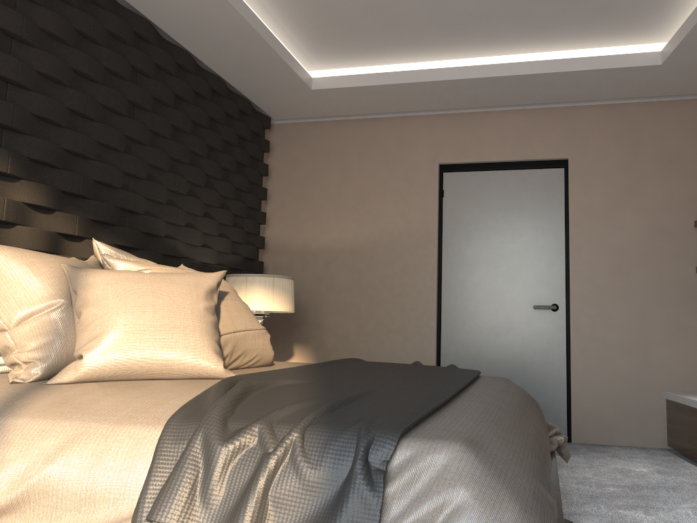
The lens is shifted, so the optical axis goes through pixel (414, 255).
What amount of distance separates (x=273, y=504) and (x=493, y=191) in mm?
3727

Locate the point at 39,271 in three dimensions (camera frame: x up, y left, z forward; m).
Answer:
(-0.05, 1.22, 1.94)

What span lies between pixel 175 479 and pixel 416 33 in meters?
3.29

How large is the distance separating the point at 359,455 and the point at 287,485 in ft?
0.52

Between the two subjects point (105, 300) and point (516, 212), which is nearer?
point (105, 300)

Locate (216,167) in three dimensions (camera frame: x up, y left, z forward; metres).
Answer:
(0.61, 1.36, 4.10)

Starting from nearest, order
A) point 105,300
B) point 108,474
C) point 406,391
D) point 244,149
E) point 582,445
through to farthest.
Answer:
point 108,474
point 406,391
point 105,300
point 582,445
point 244,149

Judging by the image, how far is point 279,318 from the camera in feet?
16.0

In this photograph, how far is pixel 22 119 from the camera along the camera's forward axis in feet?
8.44

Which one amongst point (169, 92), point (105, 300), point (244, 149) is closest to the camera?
point (105, 300)

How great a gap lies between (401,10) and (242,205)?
6.07 feet

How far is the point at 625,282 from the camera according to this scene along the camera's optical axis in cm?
434

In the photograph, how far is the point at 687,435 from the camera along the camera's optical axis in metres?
3.81

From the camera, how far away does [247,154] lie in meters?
4.55

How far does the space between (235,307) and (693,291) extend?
3.27 meters

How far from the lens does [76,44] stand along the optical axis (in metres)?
2.90

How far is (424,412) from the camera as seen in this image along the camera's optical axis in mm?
1421

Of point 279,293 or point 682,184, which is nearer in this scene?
point 279,293

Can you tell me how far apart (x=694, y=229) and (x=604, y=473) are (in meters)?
1.92

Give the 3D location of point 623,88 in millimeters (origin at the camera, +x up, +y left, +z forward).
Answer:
(1178, -1478, 4234)

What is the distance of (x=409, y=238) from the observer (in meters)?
4.73

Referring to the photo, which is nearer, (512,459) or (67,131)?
(512,459)

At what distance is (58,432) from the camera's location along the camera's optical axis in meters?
1.40
